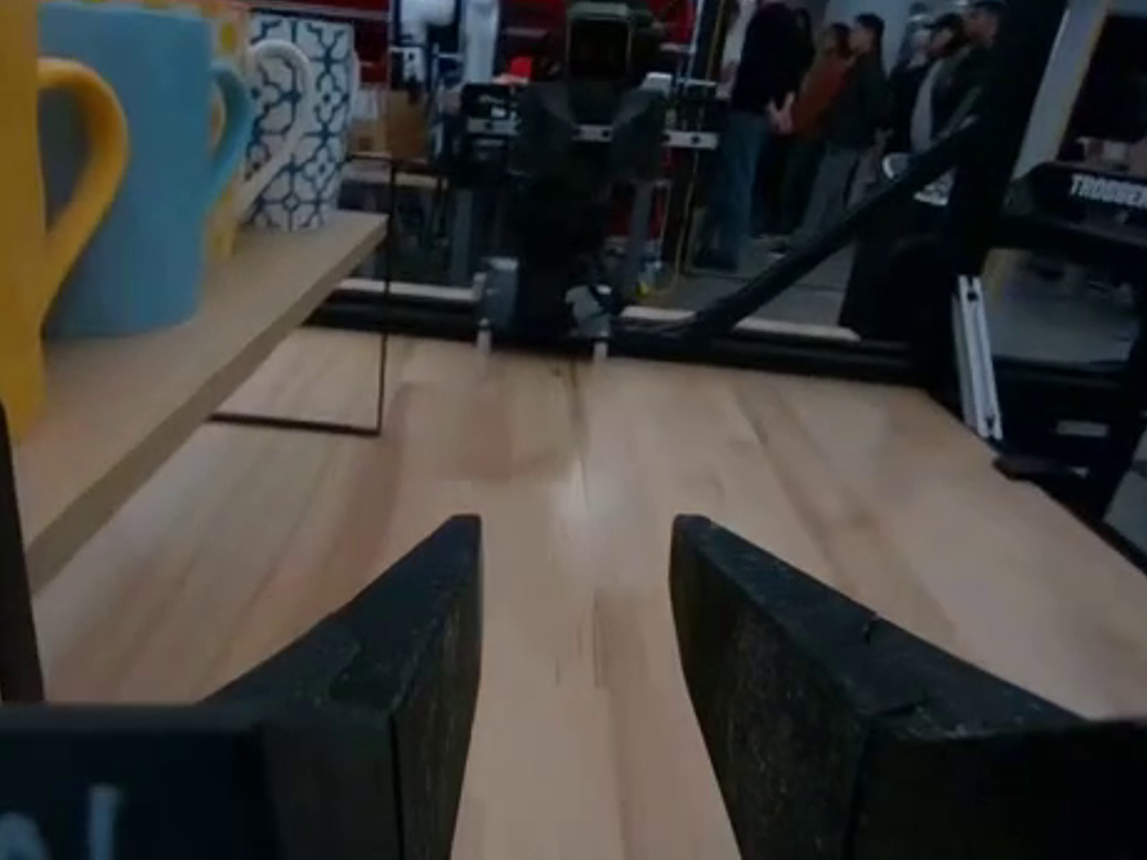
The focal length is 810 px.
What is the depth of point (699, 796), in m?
0.292
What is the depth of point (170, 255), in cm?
26.3
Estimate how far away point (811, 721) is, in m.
0.069
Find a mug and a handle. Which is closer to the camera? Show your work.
Mug: pixel (297, 203), depth ≈ 42.5 cm
Handle: pixel (66, 76), depth ≈ 20.3 cm
Depths: 20.3 < 42.5
Closer to the camera: handle
